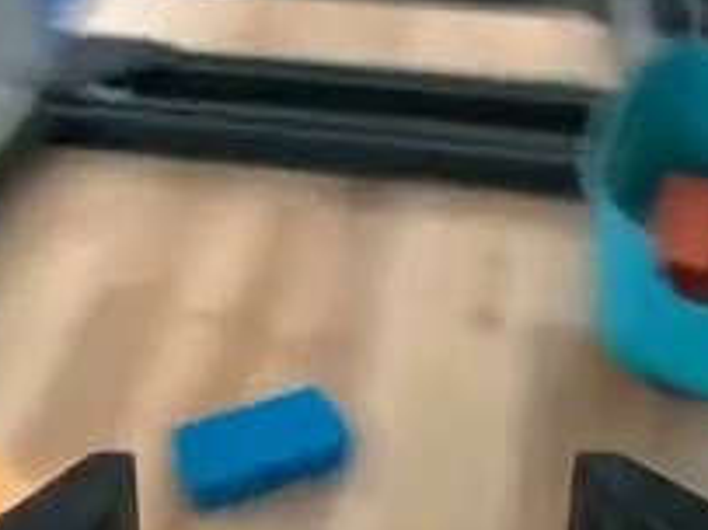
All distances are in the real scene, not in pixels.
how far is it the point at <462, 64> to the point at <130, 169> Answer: about 17.9 centimetres
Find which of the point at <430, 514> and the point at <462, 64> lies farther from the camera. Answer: the point at <462, 64>
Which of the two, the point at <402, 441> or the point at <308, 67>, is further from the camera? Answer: the point at <308, 67>
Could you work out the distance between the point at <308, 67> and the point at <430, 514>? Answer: about 27.0 centimetres
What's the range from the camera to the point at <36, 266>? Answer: about 48.0 centimetres
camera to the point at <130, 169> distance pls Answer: about 53.8 centimetres
